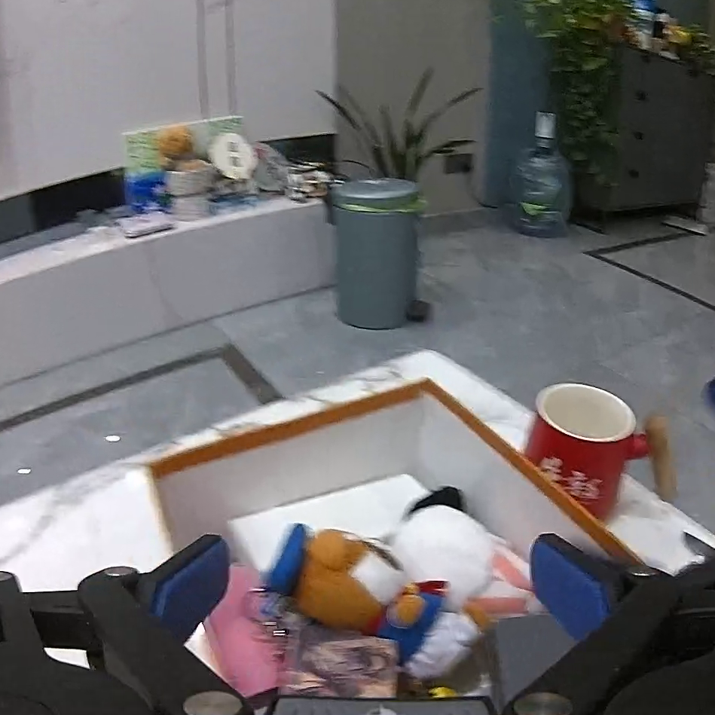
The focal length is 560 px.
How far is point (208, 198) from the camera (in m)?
1.561
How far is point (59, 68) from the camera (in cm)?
120.6
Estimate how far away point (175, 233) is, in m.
1.453
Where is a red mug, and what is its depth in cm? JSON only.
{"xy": [568, 447], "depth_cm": 40.9}
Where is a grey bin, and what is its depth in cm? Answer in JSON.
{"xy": [376, 216], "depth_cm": 138.6}
